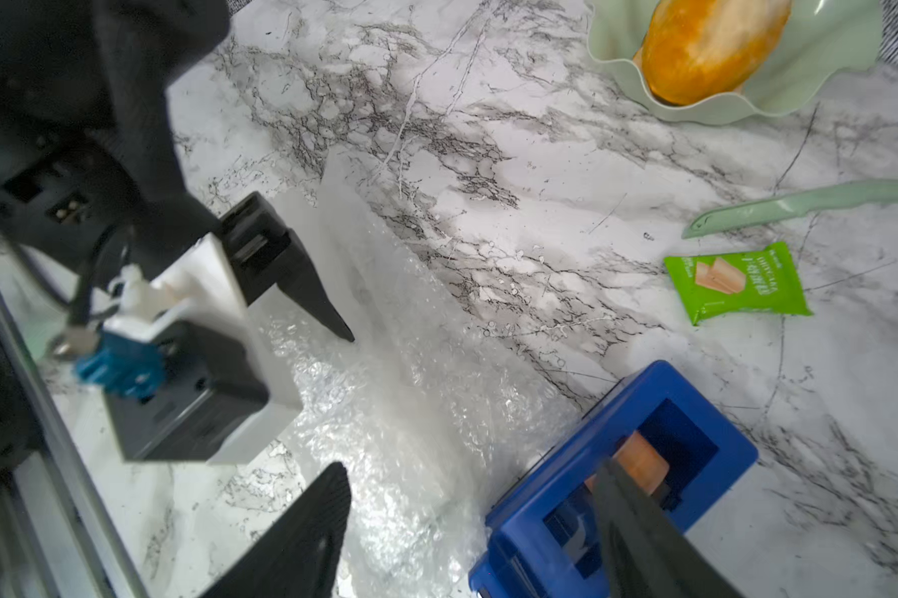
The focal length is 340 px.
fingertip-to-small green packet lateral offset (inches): 7.7 right
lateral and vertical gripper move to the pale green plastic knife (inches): 10.5 right and 0.9 up
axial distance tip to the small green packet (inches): 6.3
